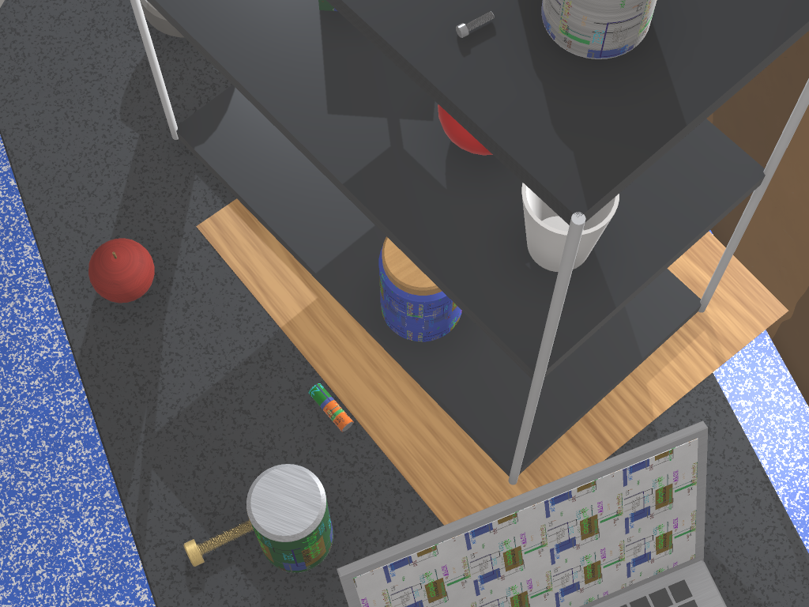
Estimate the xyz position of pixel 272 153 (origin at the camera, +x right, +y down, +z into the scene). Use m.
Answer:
(-0.133, -0.151, 1.371)

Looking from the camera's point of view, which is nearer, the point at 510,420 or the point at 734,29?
the point at 734,29

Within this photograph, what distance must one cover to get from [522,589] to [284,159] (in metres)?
0.500

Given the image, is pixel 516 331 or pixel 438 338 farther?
pixel 438 338

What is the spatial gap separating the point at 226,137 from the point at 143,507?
0.384 m

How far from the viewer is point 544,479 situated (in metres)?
1.250

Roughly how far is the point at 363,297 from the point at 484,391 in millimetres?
149

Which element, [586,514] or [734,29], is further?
[586,514]

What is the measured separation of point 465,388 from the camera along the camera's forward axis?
4.164 ft

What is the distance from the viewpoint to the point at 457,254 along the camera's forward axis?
3.422 ft

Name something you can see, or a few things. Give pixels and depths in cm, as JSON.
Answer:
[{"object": "bolt", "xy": [473, 24], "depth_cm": 81.6}]

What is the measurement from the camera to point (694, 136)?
1.085 meters

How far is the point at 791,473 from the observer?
1.884 m

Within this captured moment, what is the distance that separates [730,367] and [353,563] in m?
1.052

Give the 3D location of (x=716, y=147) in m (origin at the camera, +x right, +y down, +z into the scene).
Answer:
(0.248, -0.124, 1.080)

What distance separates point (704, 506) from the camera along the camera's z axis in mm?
1150

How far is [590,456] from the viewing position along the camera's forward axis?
49.56 inches

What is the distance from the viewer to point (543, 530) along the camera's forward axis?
108.5cm
